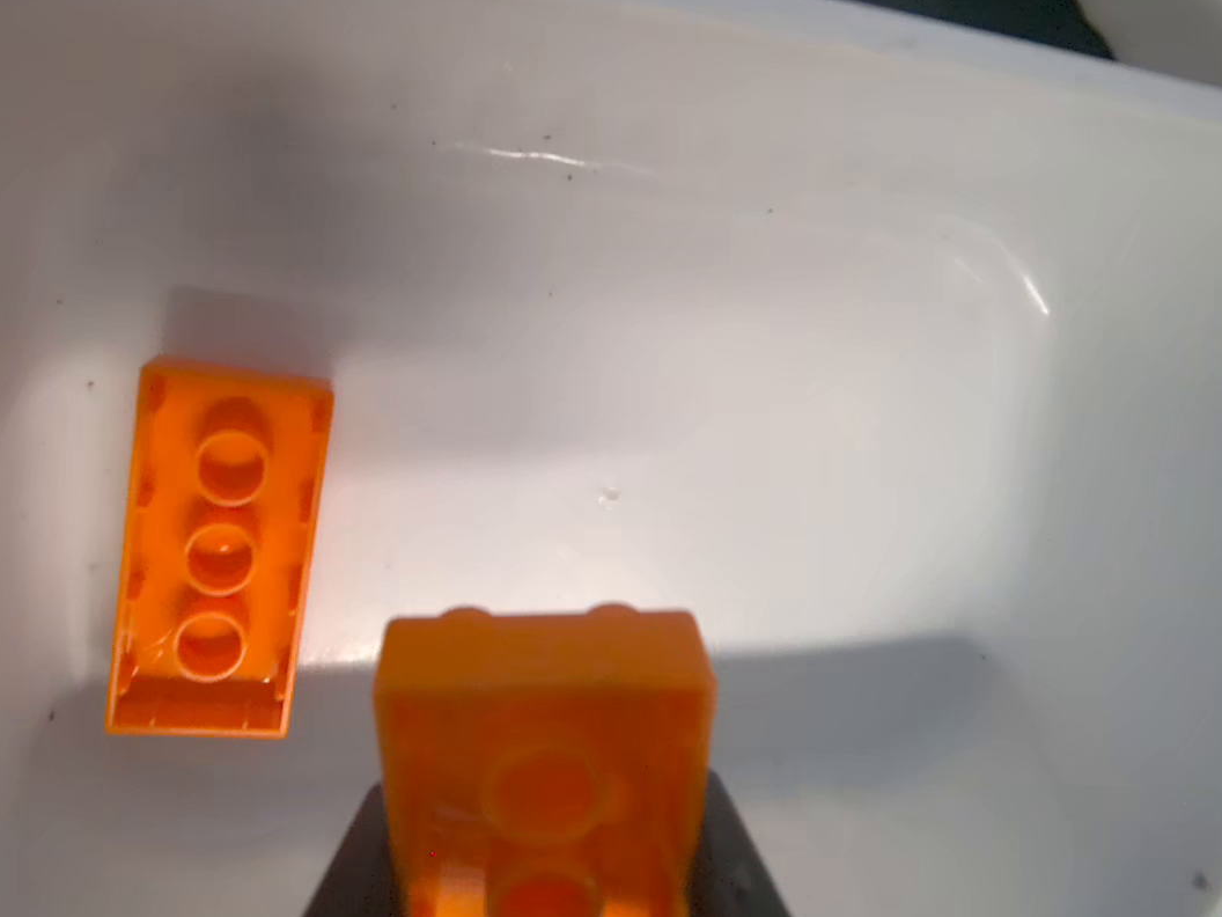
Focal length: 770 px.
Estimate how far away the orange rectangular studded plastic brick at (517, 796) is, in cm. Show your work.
Actual size ≈ 2.8 cm
Edges: (387, 796), (705, 796)
Size in the image = 705 - 387 = 318 px
Depth = focal length · actual size / size in the image = 770 · 2.8 / 318 = 6.8 cm
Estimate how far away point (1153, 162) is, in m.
0.130
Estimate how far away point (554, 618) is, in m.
0.070
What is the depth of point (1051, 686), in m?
0.186
